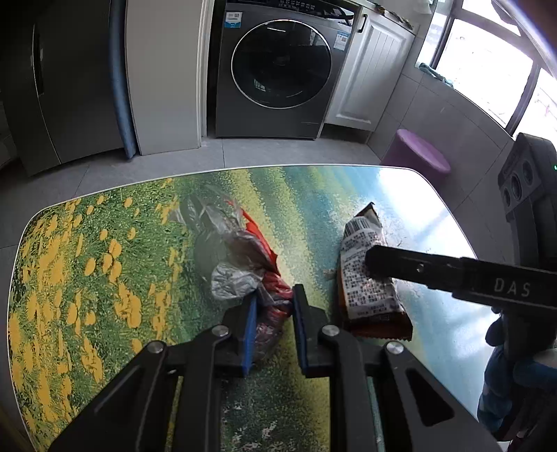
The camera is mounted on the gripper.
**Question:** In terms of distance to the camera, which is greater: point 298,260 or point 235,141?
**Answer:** point 235,141

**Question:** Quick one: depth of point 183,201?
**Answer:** approx. 174 mm

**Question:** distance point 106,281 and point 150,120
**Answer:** approx. 955 mm

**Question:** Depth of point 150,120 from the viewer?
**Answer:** approx. 753 mm

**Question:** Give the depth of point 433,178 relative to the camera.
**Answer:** approx. 682 mm

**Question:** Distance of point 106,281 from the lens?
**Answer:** approx. 121 mm

